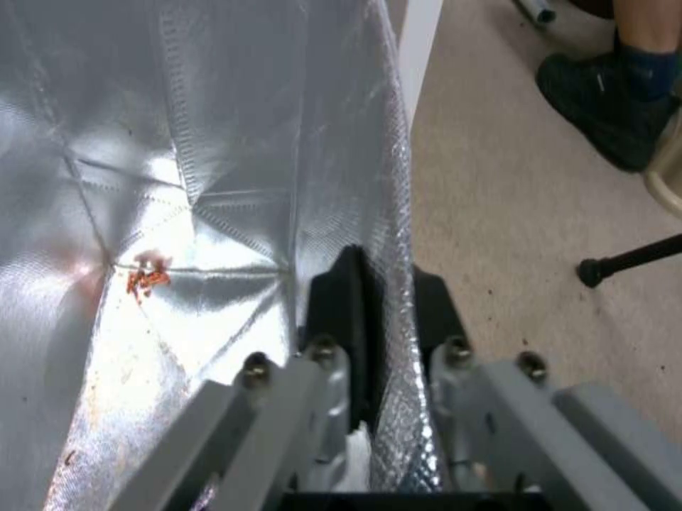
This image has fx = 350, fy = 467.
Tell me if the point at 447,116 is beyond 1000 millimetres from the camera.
nope
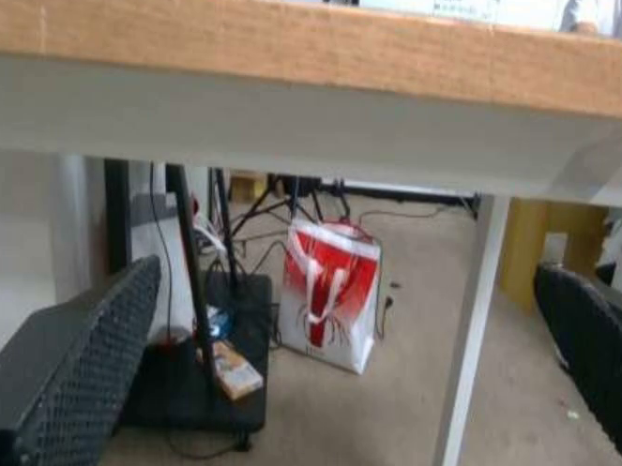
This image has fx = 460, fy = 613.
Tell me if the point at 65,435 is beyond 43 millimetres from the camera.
yep
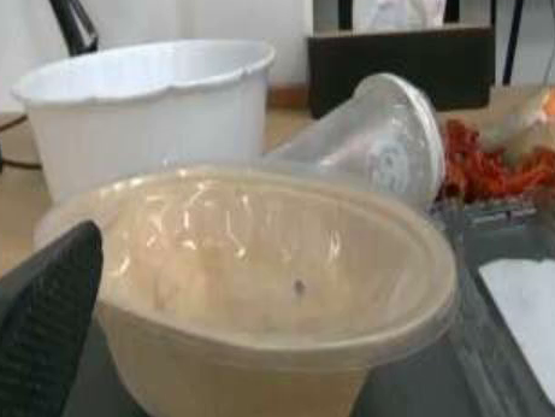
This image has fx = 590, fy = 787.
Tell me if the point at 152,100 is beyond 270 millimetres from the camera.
yep
